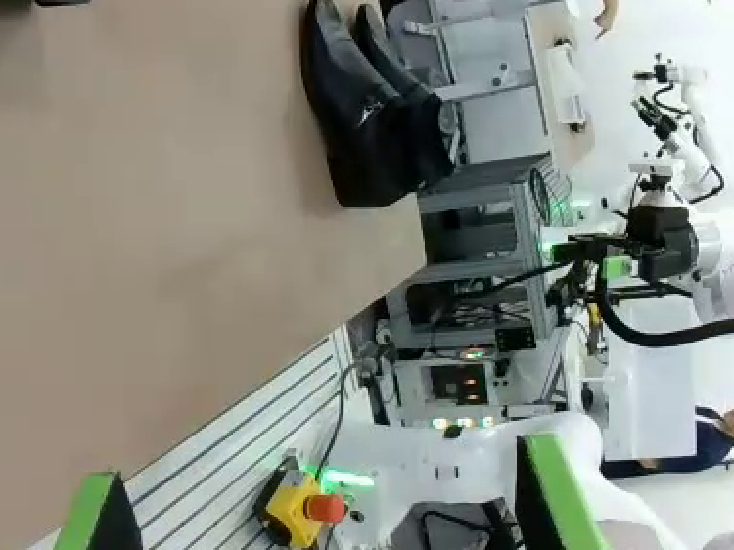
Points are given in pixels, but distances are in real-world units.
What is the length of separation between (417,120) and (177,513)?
0.56 meters

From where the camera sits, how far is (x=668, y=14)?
3.65 metres

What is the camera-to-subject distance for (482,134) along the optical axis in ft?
12.46

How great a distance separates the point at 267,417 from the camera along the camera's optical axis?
938 millimetres

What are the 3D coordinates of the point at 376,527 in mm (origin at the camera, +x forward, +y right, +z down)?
(1032, 19, 382)

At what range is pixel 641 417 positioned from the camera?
269.2 centimetres

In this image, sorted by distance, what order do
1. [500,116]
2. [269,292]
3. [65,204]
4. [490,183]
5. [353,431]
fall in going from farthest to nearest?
[500,116], [490,183], [353,431], [269,292], [65,204]

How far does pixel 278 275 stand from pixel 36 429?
344mm

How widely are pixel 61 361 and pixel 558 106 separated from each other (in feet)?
7.69

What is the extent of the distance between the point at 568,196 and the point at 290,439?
220.6 cm

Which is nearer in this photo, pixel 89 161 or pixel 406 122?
pixel 89 161

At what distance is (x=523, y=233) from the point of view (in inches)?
101.59

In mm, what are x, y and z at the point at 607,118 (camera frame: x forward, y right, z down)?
(3892, 1400, -896)

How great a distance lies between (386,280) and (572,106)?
2.00m

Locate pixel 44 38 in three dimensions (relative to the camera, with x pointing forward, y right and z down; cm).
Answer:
(47.6, -24.0, -17.9)

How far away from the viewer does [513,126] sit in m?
3.72

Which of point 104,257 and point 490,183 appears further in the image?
point 490,183

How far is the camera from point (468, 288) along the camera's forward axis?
2.94 m

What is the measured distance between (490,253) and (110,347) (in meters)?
2.44

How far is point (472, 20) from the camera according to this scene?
4.02 m

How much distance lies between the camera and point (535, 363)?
2.72 m

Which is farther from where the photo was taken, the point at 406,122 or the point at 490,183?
the point at 490,183

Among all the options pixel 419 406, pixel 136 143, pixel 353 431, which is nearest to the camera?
pixel 136 143
